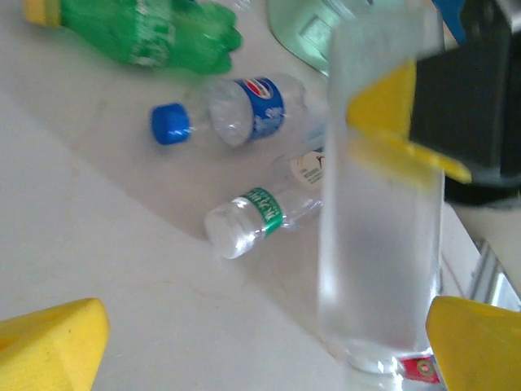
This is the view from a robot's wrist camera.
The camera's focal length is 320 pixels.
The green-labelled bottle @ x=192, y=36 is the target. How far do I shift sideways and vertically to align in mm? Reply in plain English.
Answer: 59mm left and 76mm up, roughly.
